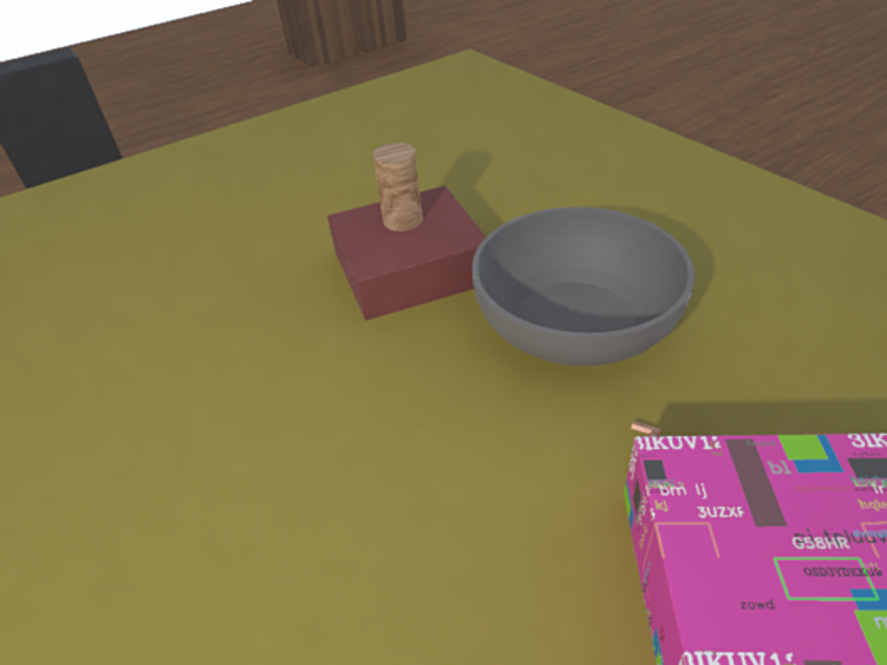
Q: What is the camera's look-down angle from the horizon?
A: 42 deg
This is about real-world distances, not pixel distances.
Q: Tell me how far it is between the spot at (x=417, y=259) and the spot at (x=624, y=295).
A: 139 mm
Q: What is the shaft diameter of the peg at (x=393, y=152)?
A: 29 mm
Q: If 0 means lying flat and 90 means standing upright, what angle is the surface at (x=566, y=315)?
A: 0 deg
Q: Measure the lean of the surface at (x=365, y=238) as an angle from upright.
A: 90 deg
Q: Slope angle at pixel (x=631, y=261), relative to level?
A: 56 deg
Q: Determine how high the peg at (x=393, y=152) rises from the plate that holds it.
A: 53 mm
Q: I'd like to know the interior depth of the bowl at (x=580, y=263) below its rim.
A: 43 mm
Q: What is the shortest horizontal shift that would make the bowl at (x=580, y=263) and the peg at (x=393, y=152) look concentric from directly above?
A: 141 mm
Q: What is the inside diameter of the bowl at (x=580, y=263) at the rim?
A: 124 mm
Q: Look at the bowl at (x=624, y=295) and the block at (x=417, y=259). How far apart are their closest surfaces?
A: 6 mm
